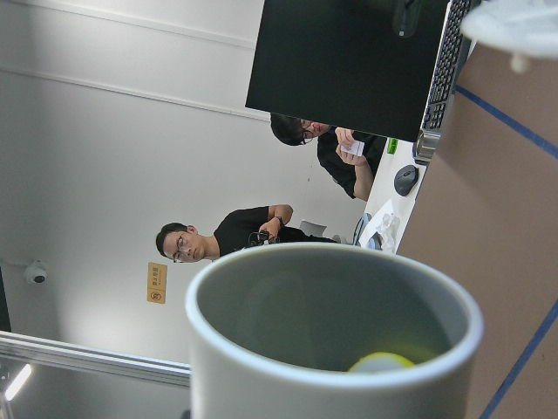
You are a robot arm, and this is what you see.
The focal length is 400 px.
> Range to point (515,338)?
As far as I can tell, point (515,338) is 16.5 inches from the camera.
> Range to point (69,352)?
As far as I can tell, point (69,352) is 39.4 inches from the camera.
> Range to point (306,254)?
As far as I can tell, point (306,254) is 5.7 inches from the camera.
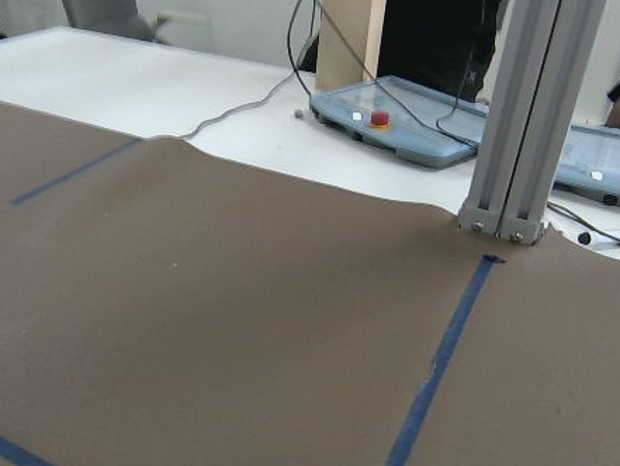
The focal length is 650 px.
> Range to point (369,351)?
As far as I can tell, point (369,351) is 17.2 inches from the camera.
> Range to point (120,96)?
As far as I can tell, point (120,96) is 45.5 inches from the camera.
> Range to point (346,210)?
As far as I can tell, point (346,210) is 24.0 inches from the camera.
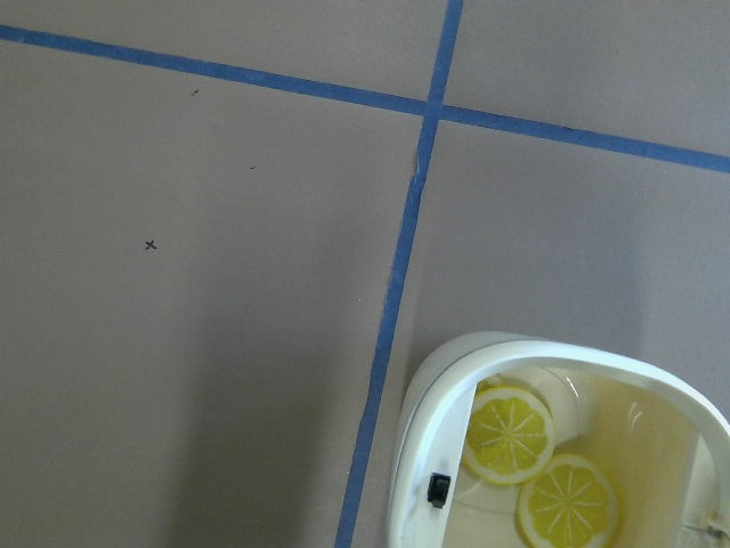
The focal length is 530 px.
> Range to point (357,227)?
As far as I can tell, point (357,227) is 13.7 inches from the camera.
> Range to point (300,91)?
As far as I can tell, point (300,91) is 13.9 inches from the camera.
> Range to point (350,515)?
As far as I can tell, point (350,515) is 13.5 inches from the camera.
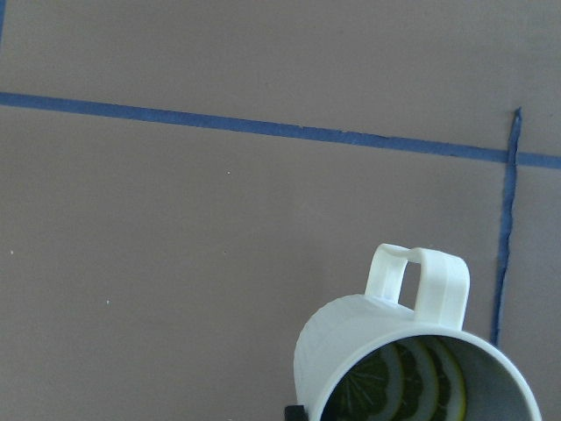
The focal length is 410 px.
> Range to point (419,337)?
As far as I can tell, point (419,337) is 7.3 inches from the camera.
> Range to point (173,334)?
As far as I can tell, point (173,334) is 11.8 inches from the camera.
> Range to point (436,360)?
As far as I can tell, point (436,360) is 7.2 inches from the camera.
